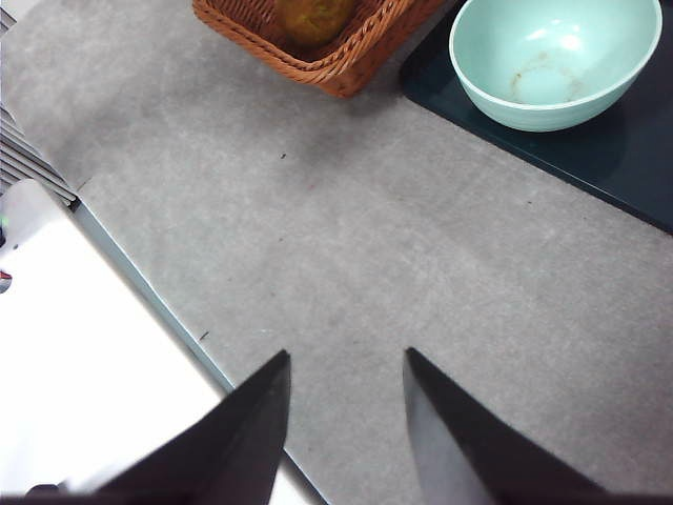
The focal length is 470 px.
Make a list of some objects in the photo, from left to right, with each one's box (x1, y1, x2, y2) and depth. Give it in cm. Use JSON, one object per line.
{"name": "brown wicker basket", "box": [192, 0, 444, 98], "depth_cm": 33.5}
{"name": "black tray", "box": [401, 0, 673, 234], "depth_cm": 30.4}
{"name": "mint green bowl", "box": [449, 0, 662, 132], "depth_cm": 34.8}

